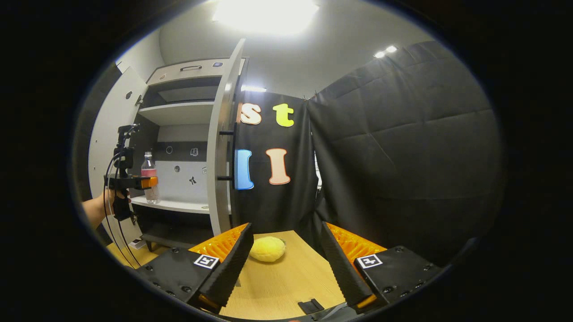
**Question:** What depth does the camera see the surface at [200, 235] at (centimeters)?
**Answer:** Approximately 53.5 cm.

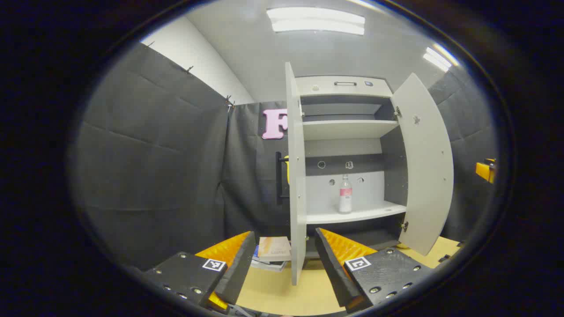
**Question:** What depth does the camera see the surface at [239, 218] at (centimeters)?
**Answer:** Approximately 107.2 cm.

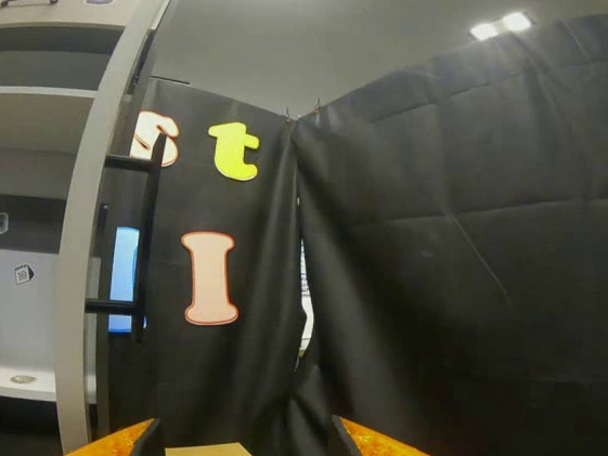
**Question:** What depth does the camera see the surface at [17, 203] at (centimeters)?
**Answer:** Approximately 55.1 cm.

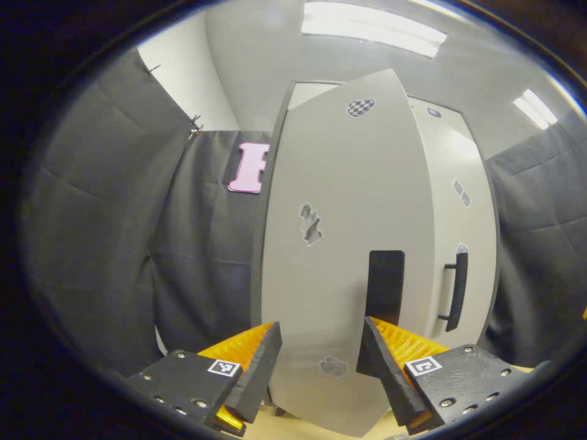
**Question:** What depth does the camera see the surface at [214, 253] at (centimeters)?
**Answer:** Approximately 85.1 cm.

